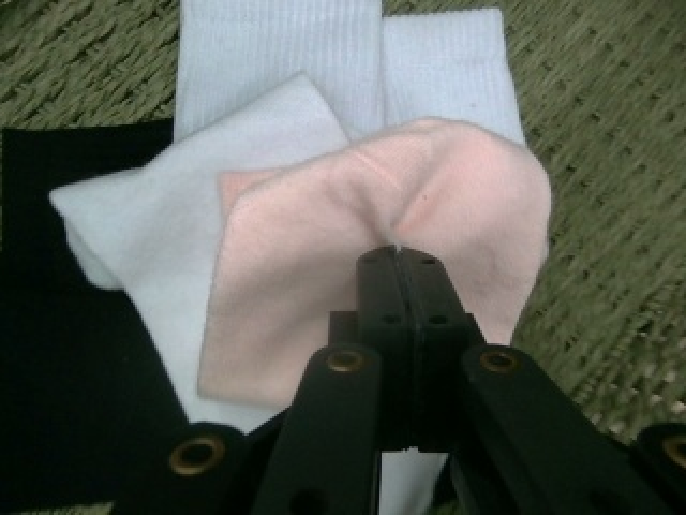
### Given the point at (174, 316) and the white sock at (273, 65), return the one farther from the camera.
white sock at (273, 65)

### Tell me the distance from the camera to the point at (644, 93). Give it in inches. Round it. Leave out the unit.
7

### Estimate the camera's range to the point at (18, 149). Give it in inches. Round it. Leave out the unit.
6

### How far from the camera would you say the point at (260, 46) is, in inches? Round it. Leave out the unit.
6

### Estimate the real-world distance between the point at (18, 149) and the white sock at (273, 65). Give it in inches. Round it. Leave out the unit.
3

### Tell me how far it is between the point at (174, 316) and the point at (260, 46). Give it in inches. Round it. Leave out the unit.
4

